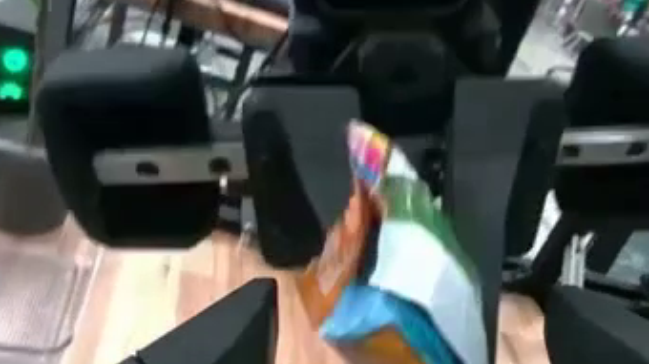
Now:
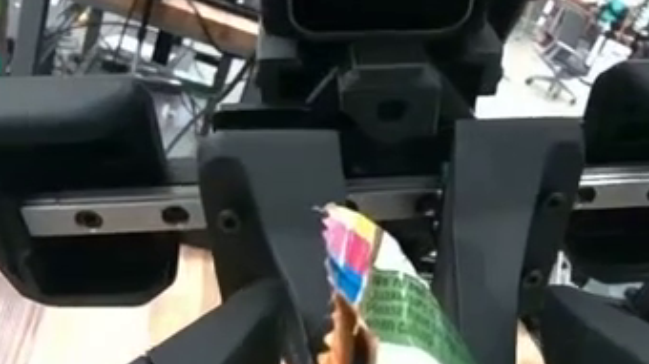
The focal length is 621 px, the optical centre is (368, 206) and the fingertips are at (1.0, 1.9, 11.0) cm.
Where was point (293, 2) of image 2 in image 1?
out of view
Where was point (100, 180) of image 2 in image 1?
[156, 137]
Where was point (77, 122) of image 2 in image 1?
[142, 84]
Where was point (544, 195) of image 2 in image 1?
[530, 145]
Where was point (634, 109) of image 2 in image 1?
[612, 77]
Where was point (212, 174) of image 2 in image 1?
[254, 125]
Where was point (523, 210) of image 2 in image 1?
[511, 156]
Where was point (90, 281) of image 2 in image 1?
[147, 225]
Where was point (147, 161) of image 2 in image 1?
[196, 120]
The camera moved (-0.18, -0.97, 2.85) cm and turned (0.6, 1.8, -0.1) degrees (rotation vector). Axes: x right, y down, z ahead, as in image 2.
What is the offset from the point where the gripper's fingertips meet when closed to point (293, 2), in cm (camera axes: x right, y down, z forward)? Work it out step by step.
In image 1: out of view, so can't triangulate
Estimated depth ≈ 14.8 cm
Right of the camera = (x - centre x) · depth / focal length = (293 - 368) · 14.8 / 621 = -1.8 cm
Down from the camera = (y - centre y) · depth / focal length = (2 - 206) · 14.8 / 621 = -4.9 cm
Offset = (right, down, depth) - fingertips = (-1.8, -4.9, 14.8) - (1.0, 1.9, 11.0) = (-2.8, -6.8, 3.8) cm
Would closing now pinch that exact spot? no
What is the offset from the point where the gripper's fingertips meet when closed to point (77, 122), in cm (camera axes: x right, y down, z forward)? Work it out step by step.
In image 1: (142, 84)
Lens distortion: small
With the camera's turn undone = (142, 84) rotated by (-0.6, -1.8, 0.1) degrees = (120, 89)
Disparity in x = 120 - 77 = 43 px
Pixels from centre = 120 - 368 = -248 px
Depth = (focal length · move right - pixels from centre · move ahead) / disparity = (621 · (-0.18) - (-248) · 2.85) / 43 = (-111.78 - (-706.8)) / 43 = 595.02 / 43 = 13.8 cm
Right of the camera = (x - centre x) · depth / focal length = (77 - 368) · 13.8 / 621 = -6.5 cm
Down from the camera = (y - centre y) · depth / focal length = (122 - 206) · 13.8 / 621 = -1.9 cm
Offset = (right, down, depth) - fingertips = (-6.5, -1.9, 13.8) - (1.0, 1.9, 11.0) = (-7.5, -3.8, 2.8) cm
Would closing now pinch that exact spot? no
